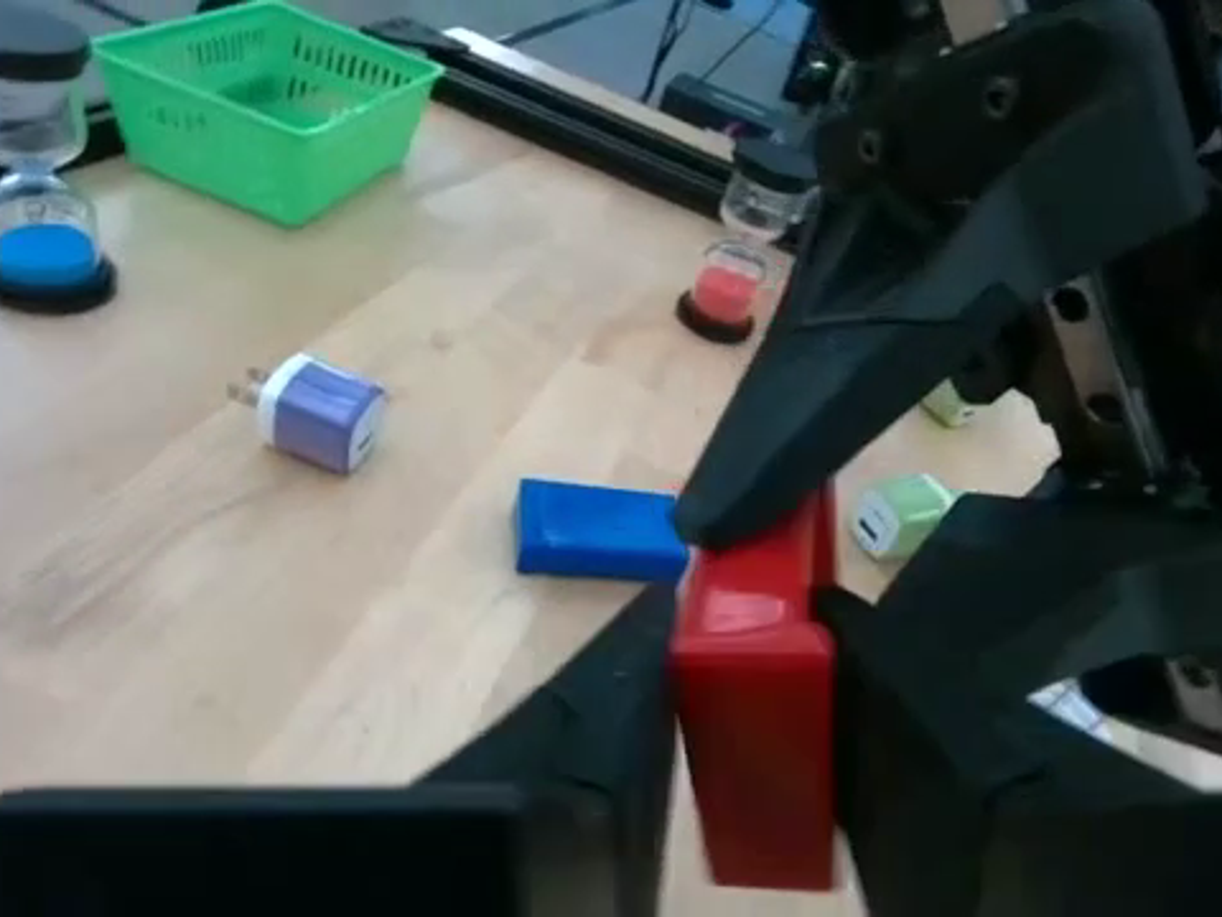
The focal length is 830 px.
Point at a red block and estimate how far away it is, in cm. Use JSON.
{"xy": [752, 650], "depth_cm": 8.1}
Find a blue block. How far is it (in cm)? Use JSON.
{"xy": [594, 531], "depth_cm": 29.6}
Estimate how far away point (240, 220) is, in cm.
40.3
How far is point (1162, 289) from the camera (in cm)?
12.6
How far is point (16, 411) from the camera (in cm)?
27.7
